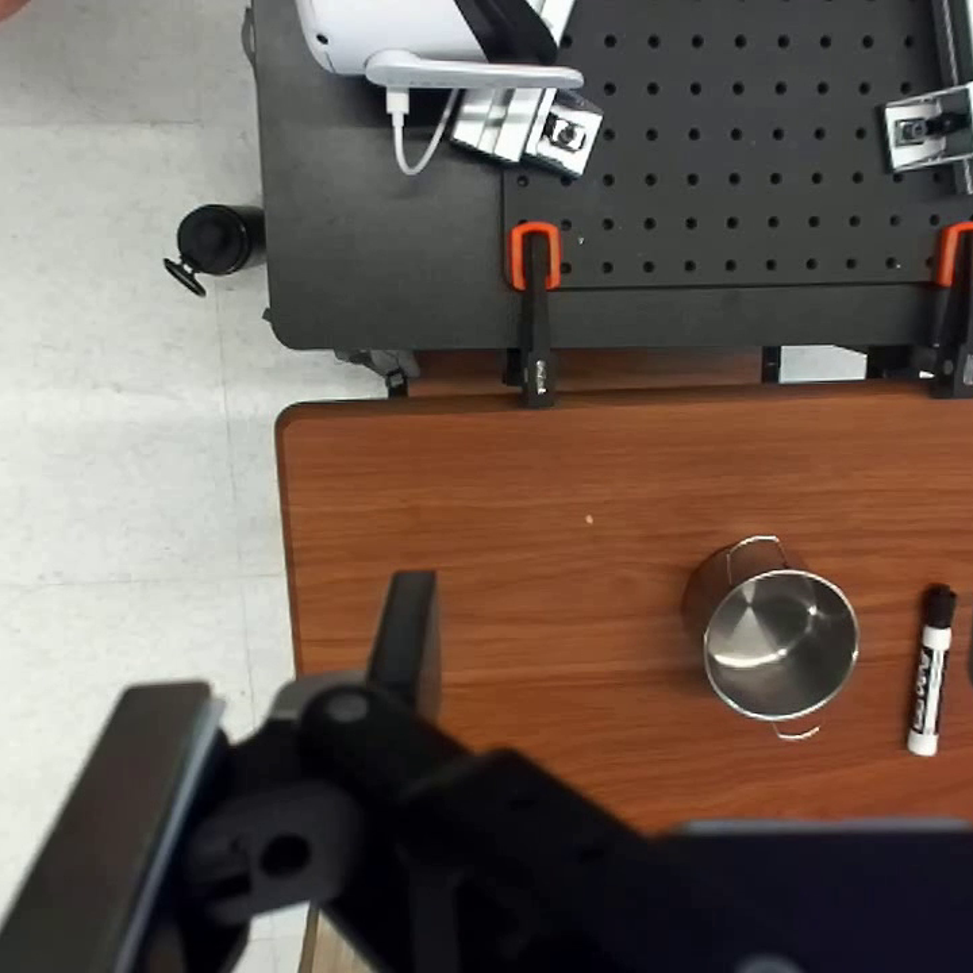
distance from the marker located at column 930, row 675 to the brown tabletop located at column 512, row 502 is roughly 31.9 centimeters
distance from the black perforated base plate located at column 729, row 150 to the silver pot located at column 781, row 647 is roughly 32.3 centimeters
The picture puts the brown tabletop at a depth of 64.1 centimeters.
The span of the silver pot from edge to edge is 11.6 centimeters.
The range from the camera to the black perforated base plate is 60.1 centimeters.
